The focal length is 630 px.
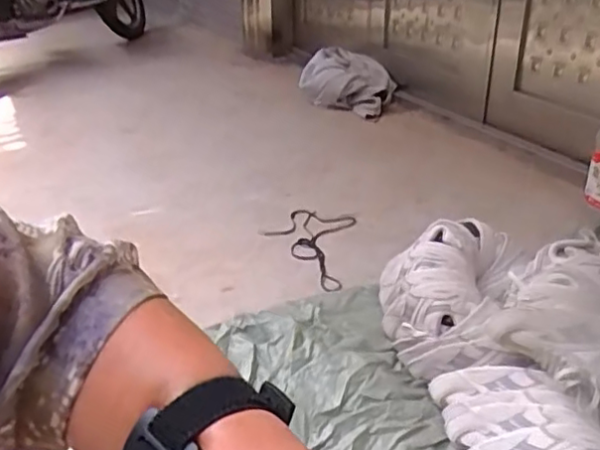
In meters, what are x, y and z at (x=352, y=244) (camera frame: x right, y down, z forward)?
(0.130, 0.050, 1.572)

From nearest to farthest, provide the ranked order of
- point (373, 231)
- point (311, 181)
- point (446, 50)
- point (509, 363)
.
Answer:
point (509, 363)
point (373, 231)
point (311, 181)
point (446, 50)

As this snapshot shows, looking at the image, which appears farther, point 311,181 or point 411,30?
point 411,30

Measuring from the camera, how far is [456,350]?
1024 mm

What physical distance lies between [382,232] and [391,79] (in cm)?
109.0

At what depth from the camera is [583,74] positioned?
1.730m

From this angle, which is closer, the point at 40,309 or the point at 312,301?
the point at 40,309

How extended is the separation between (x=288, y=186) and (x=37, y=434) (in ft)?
5.262

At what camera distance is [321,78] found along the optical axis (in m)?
2.552

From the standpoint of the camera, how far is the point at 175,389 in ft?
0.845

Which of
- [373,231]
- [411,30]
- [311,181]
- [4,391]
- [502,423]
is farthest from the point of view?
[411,30]

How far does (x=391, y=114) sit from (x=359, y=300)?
1267 mm

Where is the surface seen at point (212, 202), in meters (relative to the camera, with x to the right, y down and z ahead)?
(-0.264, -0.069, 1.917)

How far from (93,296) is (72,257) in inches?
0.90

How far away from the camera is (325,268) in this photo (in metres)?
1.476

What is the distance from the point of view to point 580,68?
1.723 m

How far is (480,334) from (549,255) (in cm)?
19.3

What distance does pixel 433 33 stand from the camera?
102.20 inches

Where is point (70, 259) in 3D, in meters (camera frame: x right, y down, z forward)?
(-0.107, 0.016, 0.296)

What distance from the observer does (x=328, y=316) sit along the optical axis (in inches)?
47.95

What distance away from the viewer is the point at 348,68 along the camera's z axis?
99.28 inches

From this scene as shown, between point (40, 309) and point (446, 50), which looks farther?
point (446, 50)

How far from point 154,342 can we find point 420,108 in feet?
6.948
